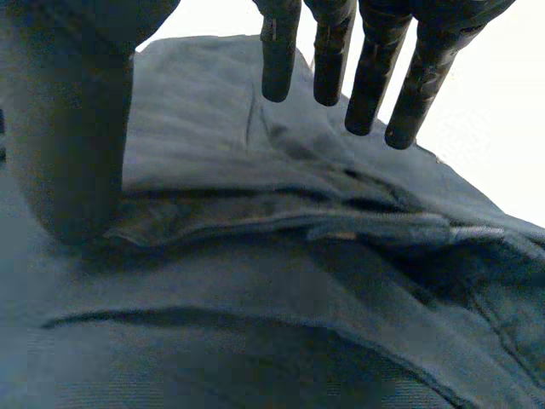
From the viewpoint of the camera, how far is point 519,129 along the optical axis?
54.7 cm

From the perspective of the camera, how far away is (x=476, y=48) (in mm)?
580

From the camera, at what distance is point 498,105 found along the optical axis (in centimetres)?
56.5

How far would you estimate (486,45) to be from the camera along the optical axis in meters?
0.57

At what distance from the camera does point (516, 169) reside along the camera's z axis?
1.786ft

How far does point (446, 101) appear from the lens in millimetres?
631

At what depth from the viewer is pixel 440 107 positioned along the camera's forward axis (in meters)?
0.64

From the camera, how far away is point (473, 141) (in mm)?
601

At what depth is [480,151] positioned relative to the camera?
58.6 centimetres
